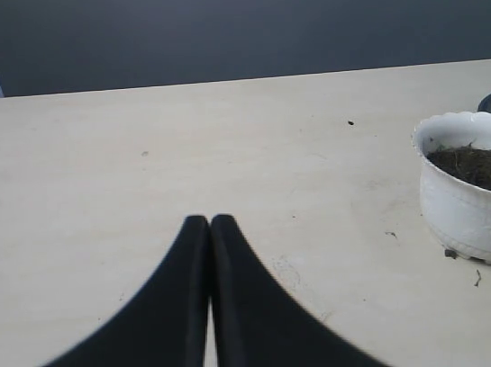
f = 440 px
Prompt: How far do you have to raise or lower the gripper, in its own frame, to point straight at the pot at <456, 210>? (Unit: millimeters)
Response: 111 mm down

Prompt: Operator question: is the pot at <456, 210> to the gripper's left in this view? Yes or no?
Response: no

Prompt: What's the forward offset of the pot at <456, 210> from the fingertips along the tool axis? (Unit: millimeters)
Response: approx. 207 mm

